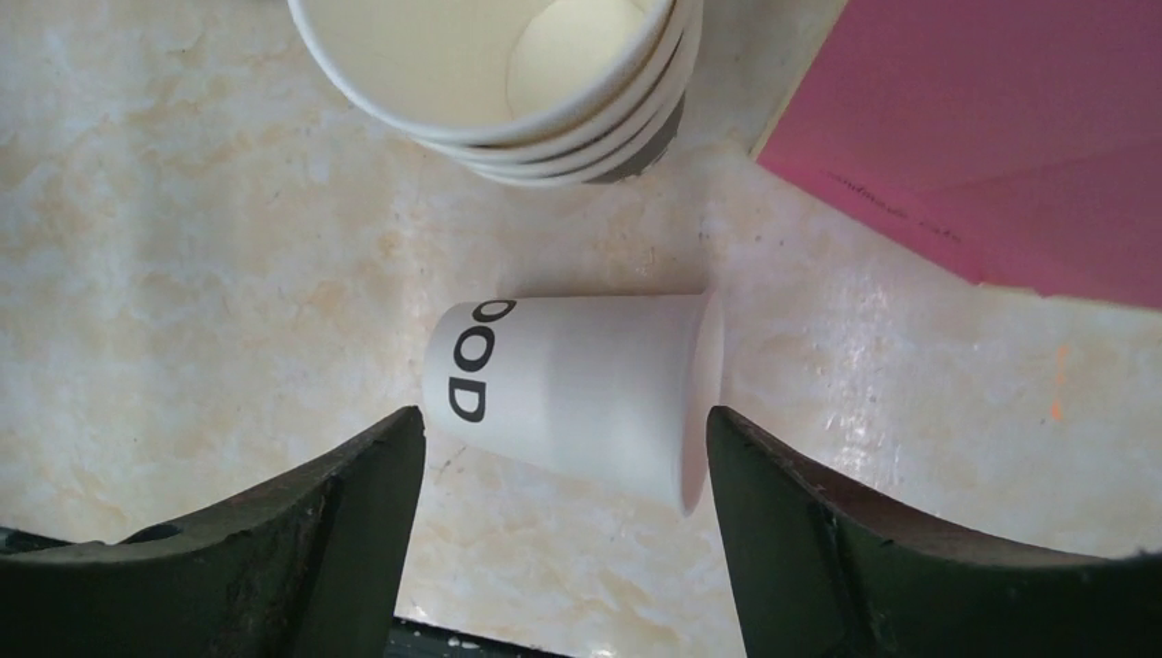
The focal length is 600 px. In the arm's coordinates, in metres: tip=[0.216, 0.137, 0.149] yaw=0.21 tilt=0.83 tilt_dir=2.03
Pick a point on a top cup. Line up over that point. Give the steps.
Top cup: pixel (473, 71)
Spot straight below the gripper: (610, 381)
Error right in the image ≈ -0.050 m
Error up in the image ≈ 0.107 m
Image right, in the arm's axes = (cos(yaw), sin(yaw)) = (cos(0.21), sin(0.21)) = (0.978, 0.208)
Image up, in the arm's axes = (-sin(yaw), cos(yaw)) = (-0.208, 0.978)
Move = error right × image right + error up × image up = -0.050 × (0.978, 0.208) + 0.107 × (-0.208, 0.978) = (-0.071, 0.094) m
New position = tip + move = (0.216, 0.137) + (-0.071, 0.094) = (0.145, 0.231) m
Distance to move = √((-0.071)² + 0.094²) = 0.118 m
Lined up already (within 0.02 m)? 0.118 ≥ 0.02, so no
